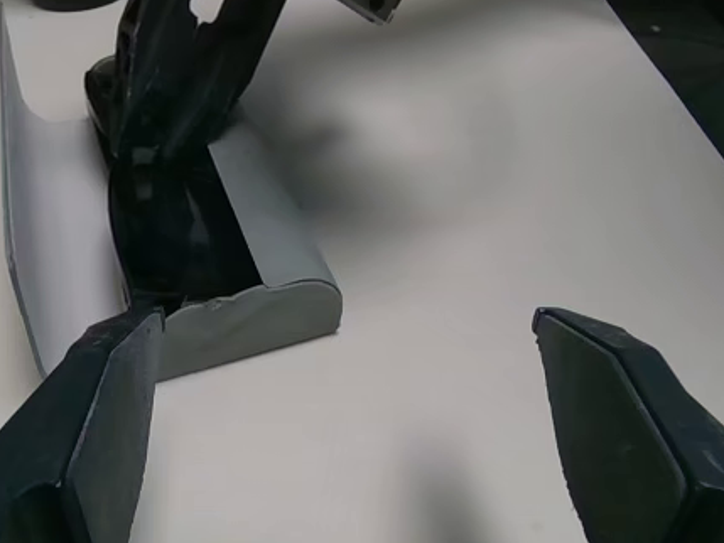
[request] How far does point (414, 54) lie from the point of view of this shot in cm? Return JSON.
[reply] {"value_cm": 31.8}
[request] How far does point (211, 508) lie from the point of view of this shot in cm? Return JSON.
[reply] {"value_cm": 15.6}
[request] How far does point (247, 363) lie from the point of view of this shot in cm? Return JSON.
[reply] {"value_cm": 18.7}
[request] How far does point (557, 248) lie from the point of view of this shot in cm? Return JSON.
[reply] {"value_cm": 22.3}
[request] How far does point (505, 481) lie from the point of view of this shot in cm? Return JSON.
[reply] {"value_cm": 16.3}
